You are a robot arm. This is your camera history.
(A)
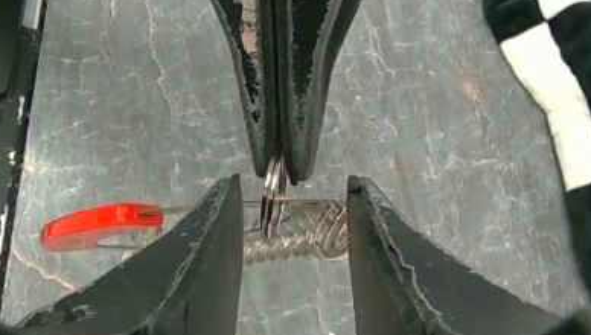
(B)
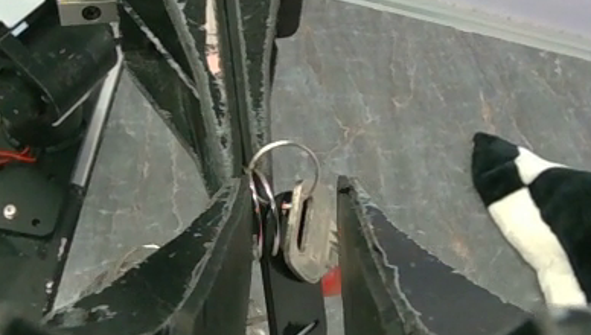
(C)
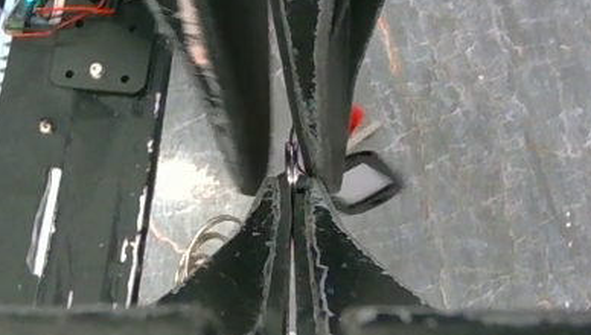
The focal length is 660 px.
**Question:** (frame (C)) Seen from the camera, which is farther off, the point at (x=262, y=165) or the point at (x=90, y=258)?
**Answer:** point at (x=90, y=258)

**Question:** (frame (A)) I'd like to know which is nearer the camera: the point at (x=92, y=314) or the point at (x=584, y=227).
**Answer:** point at (x=92, y=314)

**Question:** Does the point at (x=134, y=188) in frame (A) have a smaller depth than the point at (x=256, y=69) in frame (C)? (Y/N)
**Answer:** N

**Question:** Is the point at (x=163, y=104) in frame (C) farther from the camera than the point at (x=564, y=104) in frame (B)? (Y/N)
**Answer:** N

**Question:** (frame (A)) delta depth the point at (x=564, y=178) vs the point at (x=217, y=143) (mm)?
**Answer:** 88

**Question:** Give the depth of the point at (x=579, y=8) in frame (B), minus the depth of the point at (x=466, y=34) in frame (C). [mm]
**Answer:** 307

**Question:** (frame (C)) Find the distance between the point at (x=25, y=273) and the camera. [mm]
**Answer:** 439

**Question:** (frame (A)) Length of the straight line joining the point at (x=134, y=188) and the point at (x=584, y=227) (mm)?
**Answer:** 350

